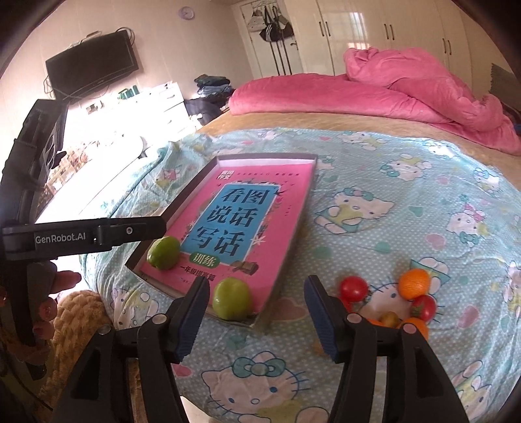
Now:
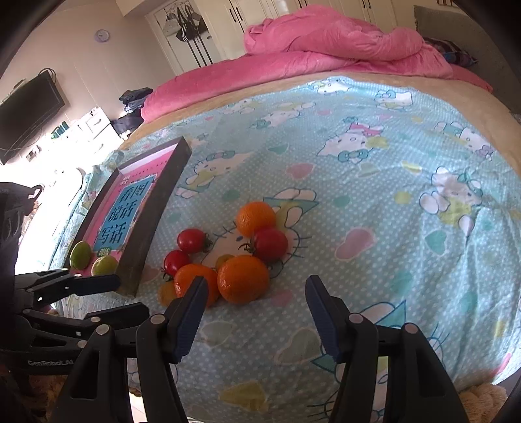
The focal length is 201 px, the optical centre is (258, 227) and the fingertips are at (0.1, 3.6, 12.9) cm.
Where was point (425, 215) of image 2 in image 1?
[503, 303]
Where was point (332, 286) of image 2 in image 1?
[454, 347]
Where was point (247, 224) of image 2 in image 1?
[418, 289]
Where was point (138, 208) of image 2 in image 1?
[263, 221]
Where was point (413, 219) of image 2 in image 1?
[498, 305]
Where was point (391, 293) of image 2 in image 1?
[483, 354]
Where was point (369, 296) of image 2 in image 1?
[473, 355]
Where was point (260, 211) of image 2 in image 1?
[426, 280]
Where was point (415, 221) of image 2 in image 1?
[498, 307]
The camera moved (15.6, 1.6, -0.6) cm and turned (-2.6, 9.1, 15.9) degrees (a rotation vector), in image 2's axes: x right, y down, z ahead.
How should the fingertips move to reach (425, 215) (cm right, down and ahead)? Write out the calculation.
In image 1: (503, 303)
Lens distortion: too large to triangulate
Depth: about 13.8 cm
Right of the camera: about 15.6 cm
Down from the camera: about -1.2 cm
Offset = (right, down, depth) - fingertips = (15.6, -1.2, 13.8) - (0.1, 3.6, 12.9) = (15.5, -4.8, 0.9) cm
Between the fingers? no
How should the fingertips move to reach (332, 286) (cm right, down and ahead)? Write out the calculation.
In image 1: (454, 347)
Lens distortion: too large to triangulate
Depth: about 14.0 cm
Right of the camera: about 5.6 cm
Down from the camera: about 4.5 cm
Offset = (right, down, depth) - fingertips = (5.6, 4.5, 14.0) - (0.1, 3.6, 12.9) = (5.5, 0.9, 1.1) cm
Between the fingers? no
